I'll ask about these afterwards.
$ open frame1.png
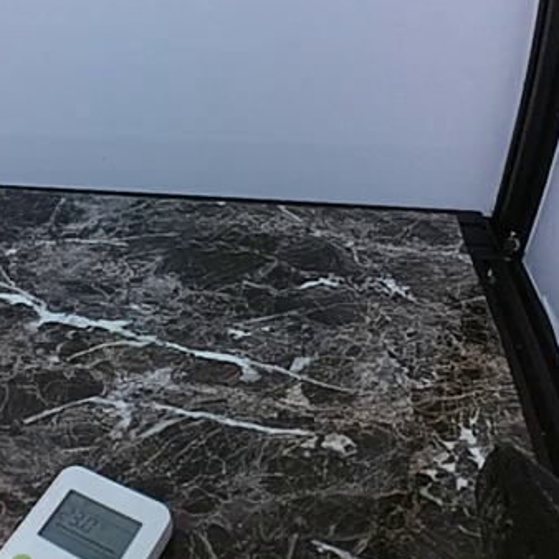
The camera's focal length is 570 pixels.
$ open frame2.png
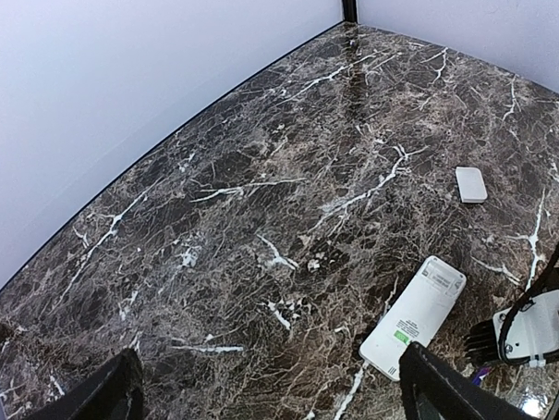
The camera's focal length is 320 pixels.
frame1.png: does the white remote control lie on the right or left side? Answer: left
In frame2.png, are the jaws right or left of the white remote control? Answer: left
